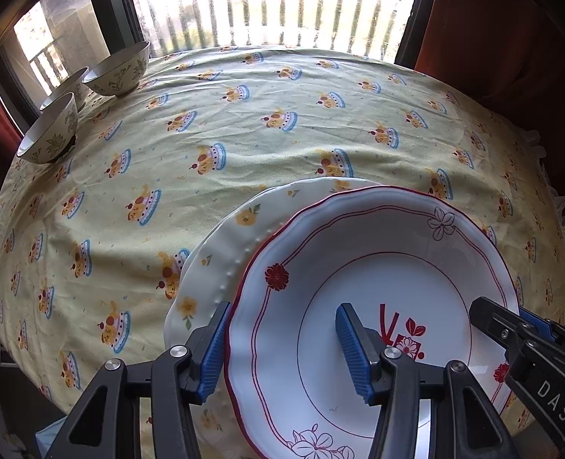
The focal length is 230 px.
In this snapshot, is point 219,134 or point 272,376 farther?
point 219,134

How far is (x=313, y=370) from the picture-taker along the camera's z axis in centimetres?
10.3

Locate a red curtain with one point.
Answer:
(491, 27)

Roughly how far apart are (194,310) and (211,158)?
148mm

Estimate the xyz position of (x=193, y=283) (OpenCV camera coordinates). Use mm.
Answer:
(-50, 30, 122)

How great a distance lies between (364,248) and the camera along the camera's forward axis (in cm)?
13.0

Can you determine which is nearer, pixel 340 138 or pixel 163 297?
pixel 163 297

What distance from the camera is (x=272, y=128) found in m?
0.228

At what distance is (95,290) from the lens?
15.6 cm

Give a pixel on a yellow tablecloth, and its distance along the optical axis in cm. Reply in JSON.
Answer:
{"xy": [282, 141], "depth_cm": 22.0}

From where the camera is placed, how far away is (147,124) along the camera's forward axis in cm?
23.9

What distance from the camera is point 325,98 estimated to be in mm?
256

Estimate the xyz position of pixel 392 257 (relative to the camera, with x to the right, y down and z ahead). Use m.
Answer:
(0.067, 0.016, 0.130)

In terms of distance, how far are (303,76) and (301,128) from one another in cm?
12.3

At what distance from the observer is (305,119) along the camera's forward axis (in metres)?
0.236

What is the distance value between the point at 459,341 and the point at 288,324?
0.111 meters

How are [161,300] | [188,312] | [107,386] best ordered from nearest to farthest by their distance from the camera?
[107,386] < [188,312] < [161,300]

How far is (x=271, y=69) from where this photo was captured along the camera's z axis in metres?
0.284

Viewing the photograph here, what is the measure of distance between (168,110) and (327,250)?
0.887ft
